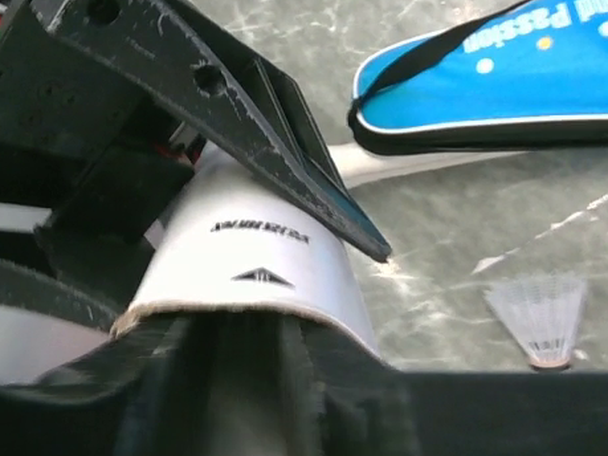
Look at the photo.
Sideways, where's the shuttlecock @ 542,317 compared to the fingertips in millimeters?
Right by 208mm.

Approach-axis distance from fingertips to the shuttlecock @ 542,317, please. Use millimeters.
106mm.

